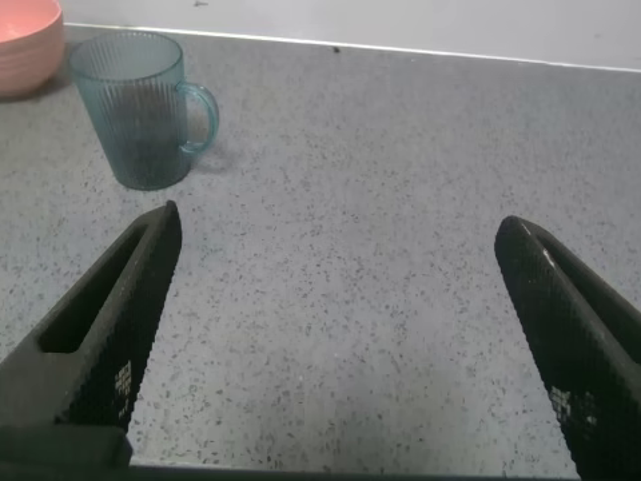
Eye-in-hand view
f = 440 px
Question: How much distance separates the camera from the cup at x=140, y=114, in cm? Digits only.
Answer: 32.5

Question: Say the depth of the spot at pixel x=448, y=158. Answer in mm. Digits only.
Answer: 454

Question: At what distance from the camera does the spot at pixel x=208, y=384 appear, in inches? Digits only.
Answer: 10.5

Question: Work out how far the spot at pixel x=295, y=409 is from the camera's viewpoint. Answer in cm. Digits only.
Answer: 26.1

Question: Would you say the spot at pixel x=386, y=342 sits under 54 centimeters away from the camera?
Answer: Yes.

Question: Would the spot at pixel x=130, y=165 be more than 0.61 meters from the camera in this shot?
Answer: No.

